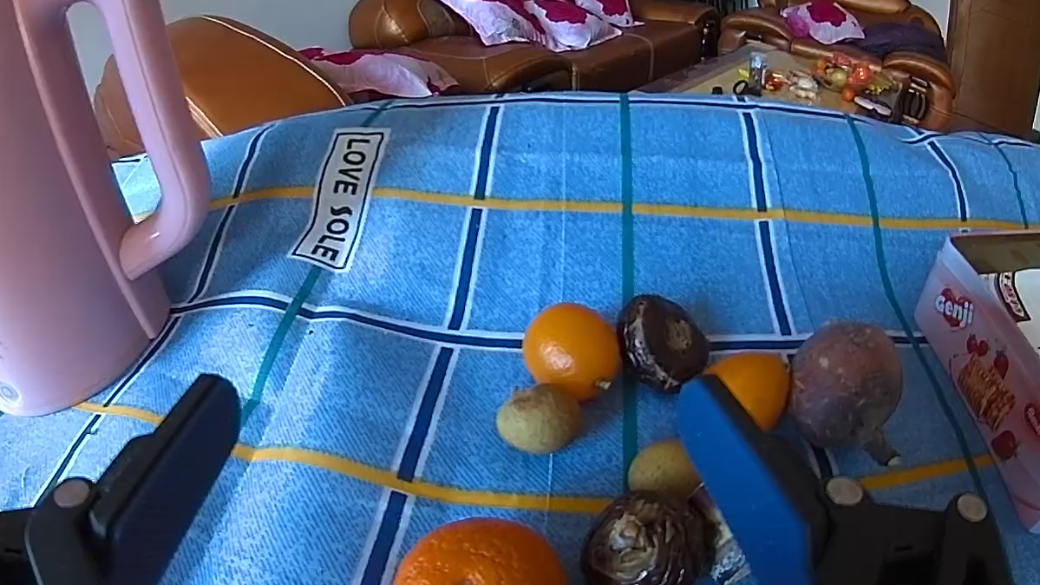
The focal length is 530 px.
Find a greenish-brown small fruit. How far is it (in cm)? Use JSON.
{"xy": [538, 417], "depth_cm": 16.9}
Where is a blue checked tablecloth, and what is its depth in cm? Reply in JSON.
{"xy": [559, 173], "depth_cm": 28.3}
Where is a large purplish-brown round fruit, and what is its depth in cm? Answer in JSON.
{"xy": [846, 385], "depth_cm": 13.8}
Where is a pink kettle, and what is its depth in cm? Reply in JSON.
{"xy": [4, 190], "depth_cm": 16.4}
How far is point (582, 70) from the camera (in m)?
2.032
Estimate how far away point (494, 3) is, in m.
2.078
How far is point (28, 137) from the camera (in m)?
0.170
